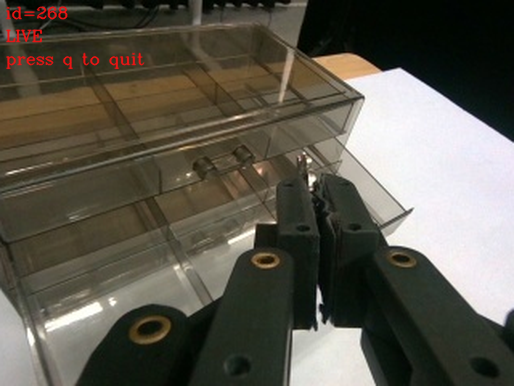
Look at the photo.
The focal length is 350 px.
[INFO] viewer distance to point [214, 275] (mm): 247
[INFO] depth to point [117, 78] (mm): 249
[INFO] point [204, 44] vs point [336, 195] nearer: point [336, 195]
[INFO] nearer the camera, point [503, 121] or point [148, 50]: point [148, 50]
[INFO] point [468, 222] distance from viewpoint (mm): 326
